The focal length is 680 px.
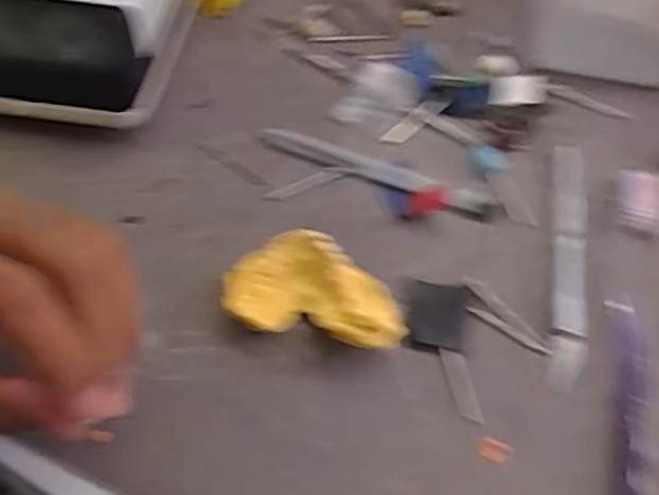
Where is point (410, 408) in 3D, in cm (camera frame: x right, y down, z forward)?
(3.4, 6.8, 28.2)

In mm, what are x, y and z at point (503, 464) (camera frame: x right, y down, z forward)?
(70, 88, 272)

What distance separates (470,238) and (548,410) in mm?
93

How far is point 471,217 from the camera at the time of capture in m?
0.34

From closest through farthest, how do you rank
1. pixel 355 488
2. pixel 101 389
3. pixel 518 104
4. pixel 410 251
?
pixel 101 389, pixel 355 488, pixel 410 251, pixel 518 104

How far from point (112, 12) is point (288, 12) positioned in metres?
0.14

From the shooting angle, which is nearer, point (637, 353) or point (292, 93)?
point (637, 353)

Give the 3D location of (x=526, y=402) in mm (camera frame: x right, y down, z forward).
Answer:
(84, 66, 289)

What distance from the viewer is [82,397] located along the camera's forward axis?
19.1cm

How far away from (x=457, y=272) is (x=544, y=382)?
0.212 feet

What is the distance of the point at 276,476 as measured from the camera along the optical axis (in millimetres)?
262

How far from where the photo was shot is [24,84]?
0.33 metres

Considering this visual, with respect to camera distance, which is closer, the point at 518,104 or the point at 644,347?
the point at 644,347

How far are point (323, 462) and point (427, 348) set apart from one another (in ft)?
0.23

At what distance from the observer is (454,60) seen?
40.4cm

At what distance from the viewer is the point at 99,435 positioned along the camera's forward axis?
263 millimetres

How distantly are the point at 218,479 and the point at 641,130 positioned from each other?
29.9 centimetres

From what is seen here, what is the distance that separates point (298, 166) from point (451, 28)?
0.486 ft

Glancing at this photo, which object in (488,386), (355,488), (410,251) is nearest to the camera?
(355,488)

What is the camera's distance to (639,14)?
416 millimetres

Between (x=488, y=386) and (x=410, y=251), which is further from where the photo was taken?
(x=410, y=251)

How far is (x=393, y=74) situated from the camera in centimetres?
38.9

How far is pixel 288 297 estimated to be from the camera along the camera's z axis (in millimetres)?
298
